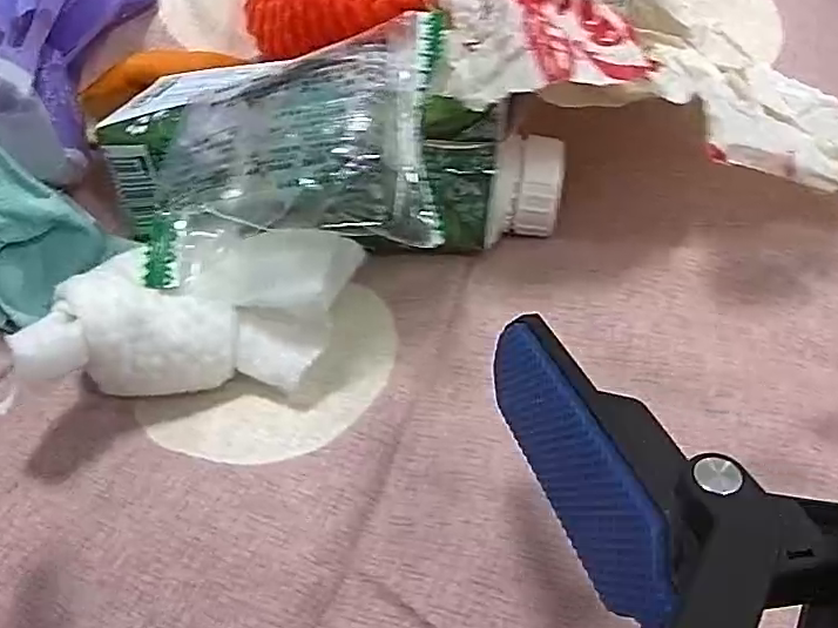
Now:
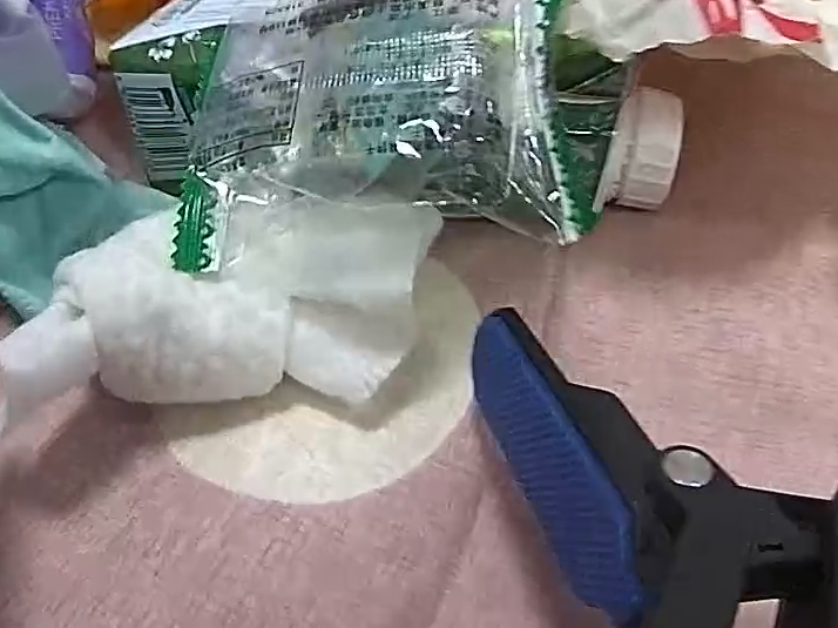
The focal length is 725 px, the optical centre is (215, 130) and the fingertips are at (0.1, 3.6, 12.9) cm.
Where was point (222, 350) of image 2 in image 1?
[182, 347]
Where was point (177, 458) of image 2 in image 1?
[149, 436]
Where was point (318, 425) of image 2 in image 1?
[262, 409]
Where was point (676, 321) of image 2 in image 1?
[558, 317]
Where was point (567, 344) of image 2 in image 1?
[465, 341]
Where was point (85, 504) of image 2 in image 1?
[75, 473]
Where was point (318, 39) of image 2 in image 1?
[253, 109]
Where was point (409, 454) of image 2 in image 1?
[332, 427]
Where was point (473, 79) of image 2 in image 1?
[364, 131]
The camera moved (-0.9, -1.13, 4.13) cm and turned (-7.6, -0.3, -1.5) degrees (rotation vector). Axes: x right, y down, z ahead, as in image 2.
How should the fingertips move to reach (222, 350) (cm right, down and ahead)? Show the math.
In image 1: (182, 347)
Lens distortion: small
With the camera's turn undone = (182, 347) rotated by (7.6, 0.3, 1.5) degrees = (182, 245)
Disparity in y = 245 - 350 = -105 px
Pixels from centre = 245 - 130 = 115 px
Depth = (focal length × move down - pixels from centre × move ahead) / disparity = (725 × (-1.13) - 115 × 4.13) / (-105) = (-819.25 - 474.95) / (-105) = -1294.2 / (-105) = 12.3 cm
Right of the camera ≈ 0.1 cm
Down from the camera ≈ 3.9 cm
Offset = (right, down, depth) - fingertips = (0.1, 3.9, 12.3) - (0.1, 3.6, 12.9) = (0.0, 0.3, -0.6) cm
If I closed now, would that point be between the fingertips? yes
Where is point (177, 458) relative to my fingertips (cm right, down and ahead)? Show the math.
In image 1: (149, 436)
Lens distortion: large, but it has little effect on this depth
With the camera's turn undone = (149, 436) rotated by (7.6, 0.3, 1.5) degrees = (149, 326)
Disparity in y = 326 - 458 = -132 px
Pixels from centre = 326 - 130 = 196 px
Depth = (focal length × move down - pixels from centre × move ahead) / disparity = (725 × (-1.13) - 196 × 4.13) / (-132) = (-819.25 - 809.48) / (-132) = -1628.73 / (-132) = 12.3 cm
Right of the camera ≈ -0.7 cm
Down from the camera ≈ 6.0 cm
Offset = (right, down, depth) - fingertips = (-0.7, 6.0, 12.3) - (0.1, 3.6, 12.9) = (-0.8, 2.4, -0.6) cm
If I closed now, would that point be between the fingertips? no
